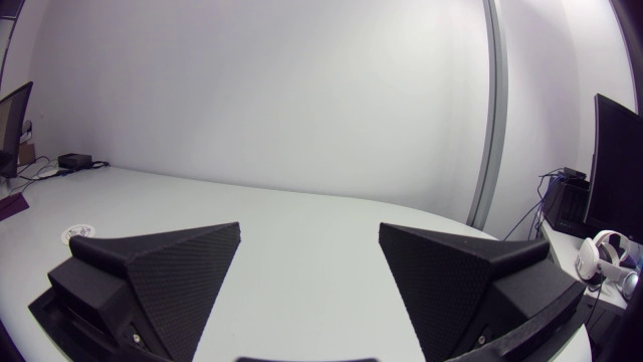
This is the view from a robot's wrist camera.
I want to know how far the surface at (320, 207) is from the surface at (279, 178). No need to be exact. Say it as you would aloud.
Twenty-one centimetres.
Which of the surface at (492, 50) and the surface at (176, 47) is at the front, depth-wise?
The surface at (492, 50).
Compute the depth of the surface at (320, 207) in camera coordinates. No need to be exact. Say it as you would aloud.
Sixty-nine centimetres.
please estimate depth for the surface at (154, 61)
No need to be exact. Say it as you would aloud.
Seventy centimetres.
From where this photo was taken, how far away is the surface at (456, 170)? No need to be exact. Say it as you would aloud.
Eighty-one centimetres.
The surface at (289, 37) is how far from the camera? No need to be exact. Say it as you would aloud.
Seventy centimetres.
